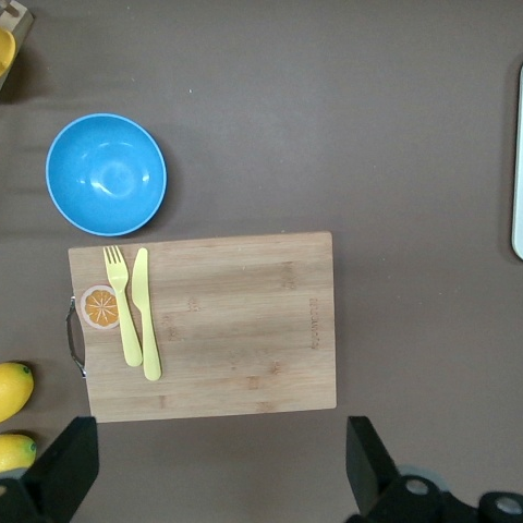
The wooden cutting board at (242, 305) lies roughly 14.7 in from the fingertips.
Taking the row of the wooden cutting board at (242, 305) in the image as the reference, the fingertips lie below it.
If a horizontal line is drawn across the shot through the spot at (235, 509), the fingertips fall above it.
